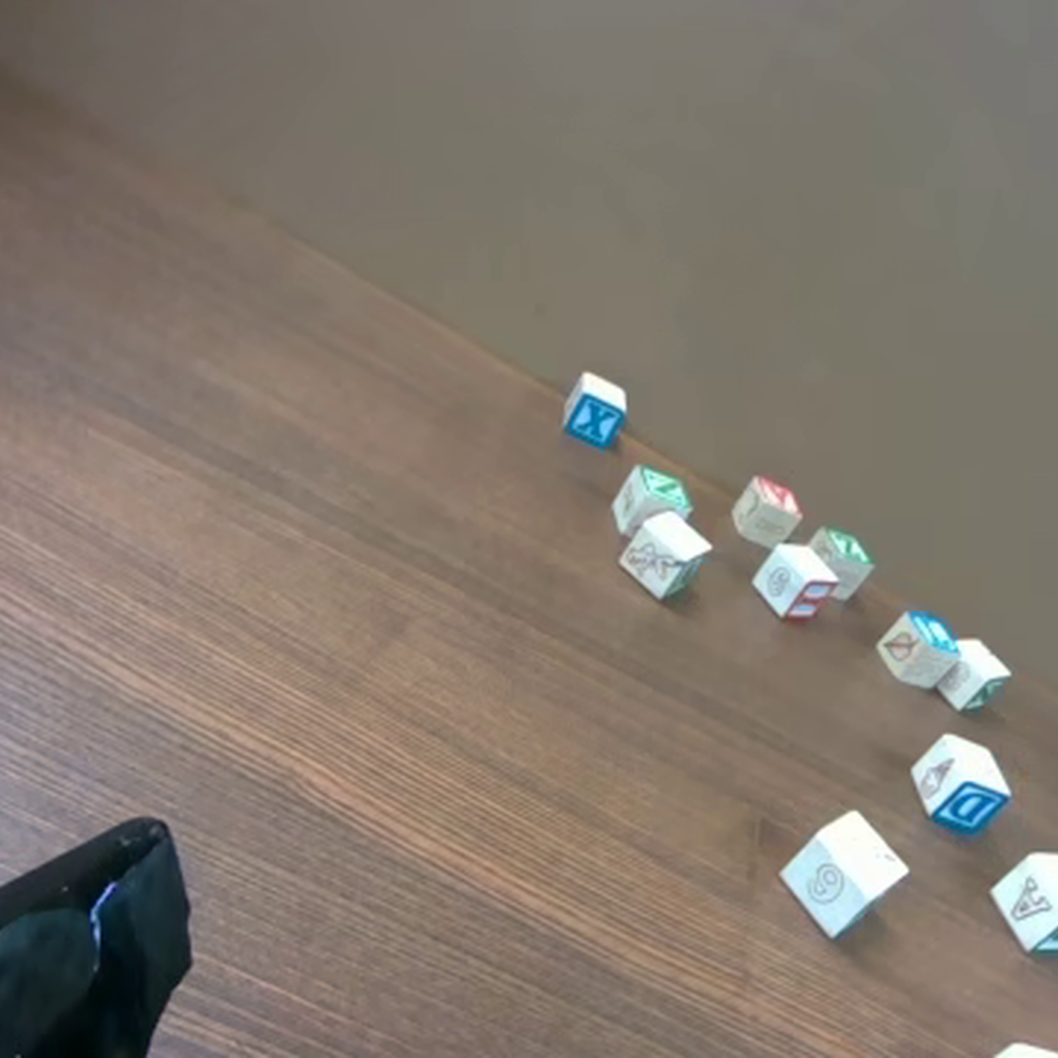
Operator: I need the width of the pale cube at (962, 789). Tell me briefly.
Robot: Side to side, the width of the pale cube at (962, 789) is about 41mm.
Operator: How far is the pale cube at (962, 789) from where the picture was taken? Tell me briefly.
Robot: Seen from the camera, the pale cube at (962, 789) lies at a depth of 448mm.
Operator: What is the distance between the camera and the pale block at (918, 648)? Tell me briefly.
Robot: Seen from the camera, the pale block at (918, 648) lies at a depth of 548mm.
